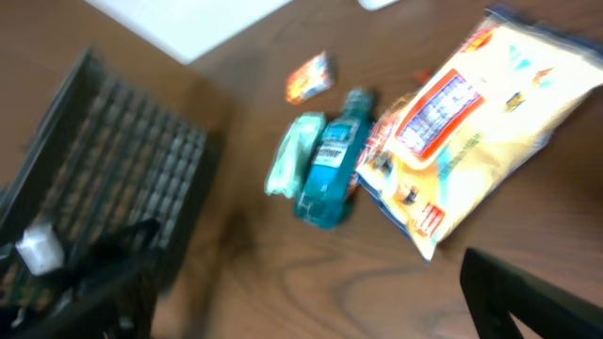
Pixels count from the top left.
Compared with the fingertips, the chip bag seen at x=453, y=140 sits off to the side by 13.5 centimetres to the right.
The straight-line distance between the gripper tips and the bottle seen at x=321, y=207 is 25.0 centimetres.
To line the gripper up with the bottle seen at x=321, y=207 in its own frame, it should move 2.4 centimetres to the right and 11.1 centimetres down.
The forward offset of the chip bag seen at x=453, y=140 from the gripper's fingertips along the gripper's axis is 18.3 centimetres.
